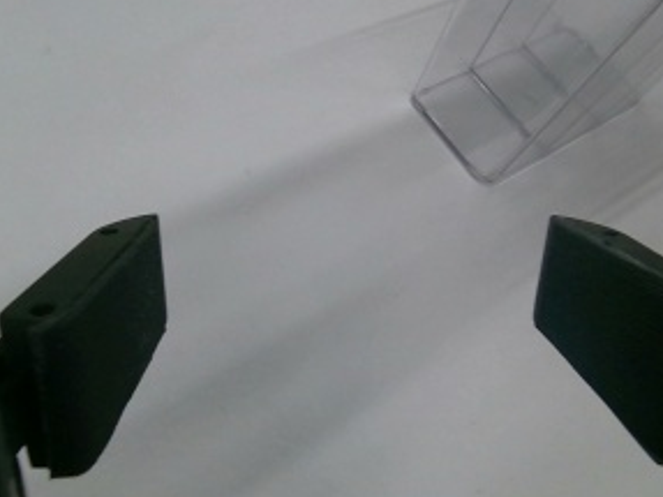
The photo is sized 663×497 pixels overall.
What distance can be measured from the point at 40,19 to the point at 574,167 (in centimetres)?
25.7

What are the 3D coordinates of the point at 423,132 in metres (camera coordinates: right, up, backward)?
(0.043, 0.054, -0.235)

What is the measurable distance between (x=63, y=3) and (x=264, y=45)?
0.093 meters

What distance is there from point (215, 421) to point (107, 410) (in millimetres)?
94

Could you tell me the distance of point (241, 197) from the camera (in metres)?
0.201

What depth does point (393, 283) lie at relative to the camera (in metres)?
0.200

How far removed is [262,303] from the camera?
18.5 cm

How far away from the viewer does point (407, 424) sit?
0.585 feet

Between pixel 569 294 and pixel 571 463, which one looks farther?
pixel 571 463

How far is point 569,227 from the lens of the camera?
0.095 m

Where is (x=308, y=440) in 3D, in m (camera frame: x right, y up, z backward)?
(-0.008, -0.064, -0.169)

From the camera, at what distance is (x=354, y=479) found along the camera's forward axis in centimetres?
16.7

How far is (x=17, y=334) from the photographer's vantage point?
0.066 meters

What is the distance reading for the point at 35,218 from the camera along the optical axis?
7.06 inches

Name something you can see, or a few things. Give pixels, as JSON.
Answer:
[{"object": "clear box", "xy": [544, 68]}]

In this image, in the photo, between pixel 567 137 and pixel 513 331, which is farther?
pixel 567 137

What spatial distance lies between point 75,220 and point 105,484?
0.092 meters
